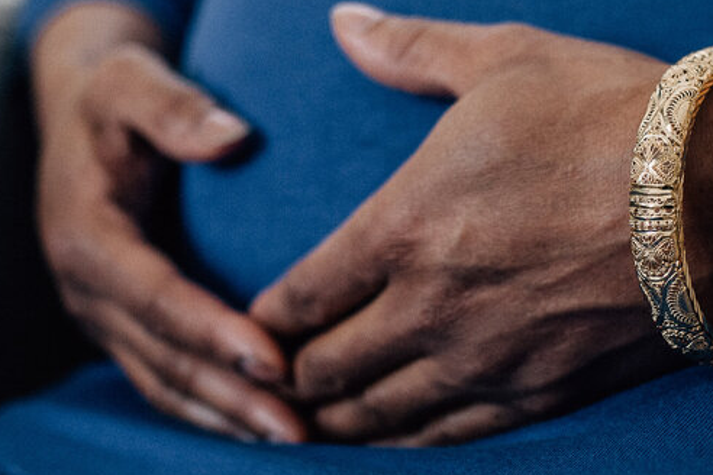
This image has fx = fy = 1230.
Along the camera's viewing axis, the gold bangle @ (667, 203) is 258 mm out.
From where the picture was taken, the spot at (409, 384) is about 316 mm away.
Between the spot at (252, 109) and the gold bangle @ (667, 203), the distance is 164 mm.
